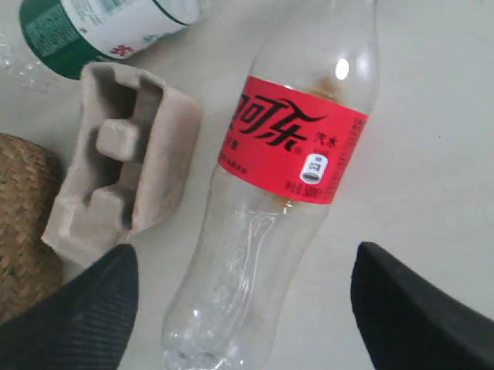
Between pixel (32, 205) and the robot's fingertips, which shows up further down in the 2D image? The robot's fingertips.
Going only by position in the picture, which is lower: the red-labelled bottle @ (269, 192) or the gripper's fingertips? The gripper's fingertips.
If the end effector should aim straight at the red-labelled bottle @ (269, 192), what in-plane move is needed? Right 1.2 centimetres; up 0.3 centimetres.
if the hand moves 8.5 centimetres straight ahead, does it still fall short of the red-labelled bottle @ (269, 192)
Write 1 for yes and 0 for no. 0
